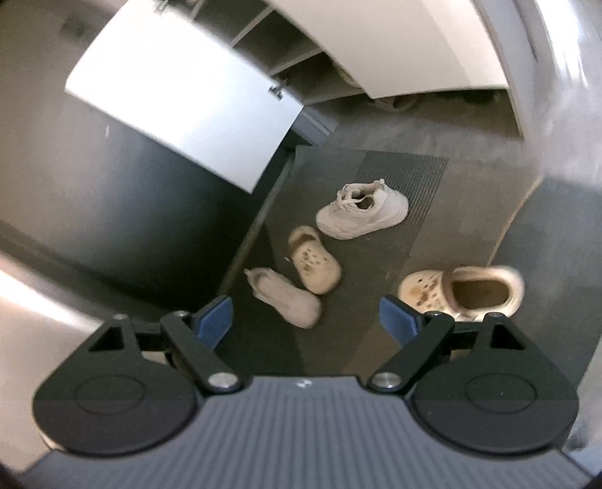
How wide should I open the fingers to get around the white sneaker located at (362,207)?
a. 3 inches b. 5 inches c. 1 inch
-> b.
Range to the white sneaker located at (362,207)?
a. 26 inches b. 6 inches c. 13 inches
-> a.
